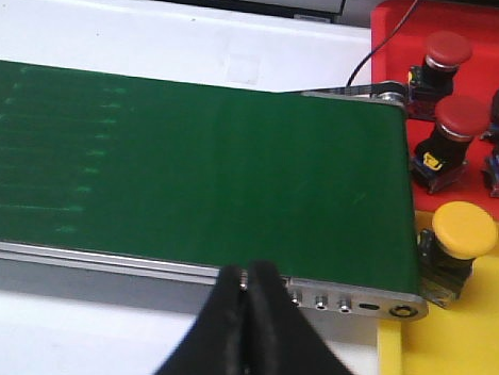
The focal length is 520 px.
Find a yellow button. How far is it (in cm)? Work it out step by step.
Pixel: (464, 227)
Edges: (452, 202), (478, 256)
Span in pixels = √((478 - 452)² + (256 - 202)²) = 60 px
Actual span ≈ 3.5 cm
Distance from the camera = focal length × actual span / span in pixels = 520 × 3.5 / 60 = 30.3 cm
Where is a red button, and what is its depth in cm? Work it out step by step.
Pixel: (462, 114)
Edges: (435, 115), (488, 115)
Span in pixels = 488 - 435 = 53 px
Actual span ≈ 3.6 cm
Distance from the camera = focal length × actual span / span in pixels = 520 × 3.6 / 53 = 35.3 cm
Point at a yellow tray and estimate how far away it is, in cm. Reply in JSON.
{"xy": [468, 365], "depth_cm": 34.1}
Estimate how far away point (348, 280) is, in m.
0.300
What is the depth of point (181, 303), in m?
0.363
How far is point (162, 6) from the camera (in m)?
0.567
